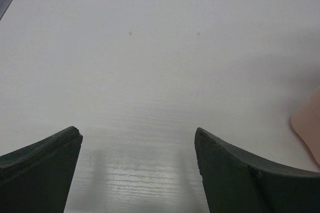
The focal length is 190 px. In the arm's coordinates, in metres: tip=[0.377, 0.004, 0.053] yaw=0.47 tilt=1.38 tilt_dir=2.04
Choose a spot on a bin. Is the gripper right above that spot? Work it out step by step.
Bin: at (313, 119)
Spot straight below the gripper: (139, 148)
Error right in the image ≈ 0.159 m
Error up in the image ≈ 0.018 m
Image right, in the arm's axes = (cos(yaw), sin(yaw)) = (cos(0.47), sin(0.47)) = (0.892, 0.453)
Image up, in the arm's axes = (-sin(yaw), cos(yaw)) = (-0.453, 0.892)
Move = error right * image right + error up * image up = 0.159 * (0.892, 0.453) + 0.018 * (-0.453, 0.892) = (0.134, 0.088) m
Target = tip + move = (0.377, 0.004) + (0.134, 0.088) = (0.511, 0.092) m
Length of the move = sqrt(0.134^2 + 0.088^2) = 0.160 m
Lined up (within 0.02 m)? 0.160 >= 0.02, so no
